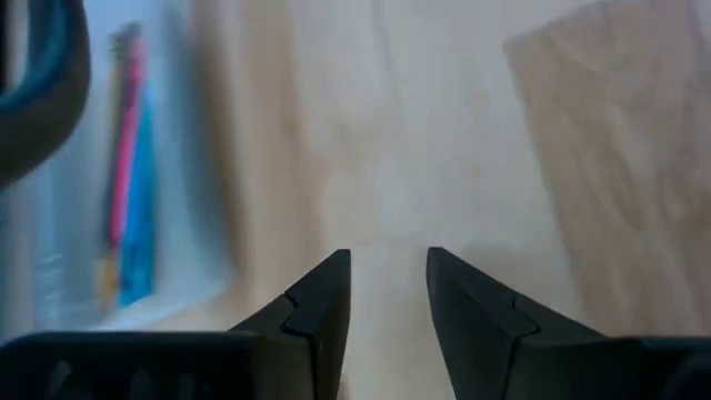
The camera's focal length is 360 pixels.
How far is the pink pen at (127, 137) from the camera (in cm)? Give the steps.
Real size ≈ 13.7 cm
Endpoints: (116, 245), (138, 35)
Size in the image = √((138 − 116)² + (245 − 35)²) = 211 px
Distance from the camera = focal length × real size ÷ size in the image = 360 × 13.7 ÷ 211 = 23.4 cm
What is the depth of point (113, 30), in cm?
24.9
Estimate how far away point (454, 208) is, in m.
0.125
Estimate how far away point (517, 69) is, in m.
0.117
